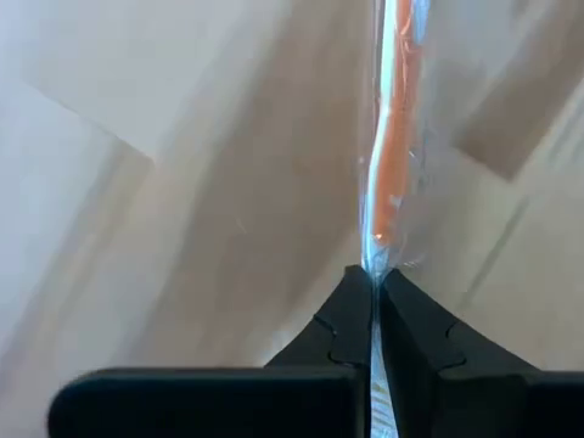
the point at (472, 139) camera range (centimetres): 10.3
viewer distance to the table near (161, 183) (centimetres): 11.4
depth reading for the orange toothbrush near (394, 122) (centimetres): 10.5
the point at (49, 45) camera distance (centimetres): 11.5
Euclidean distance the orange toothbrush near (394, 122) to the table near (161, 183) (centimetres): 6.7
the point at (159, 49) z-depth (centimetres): 11.0
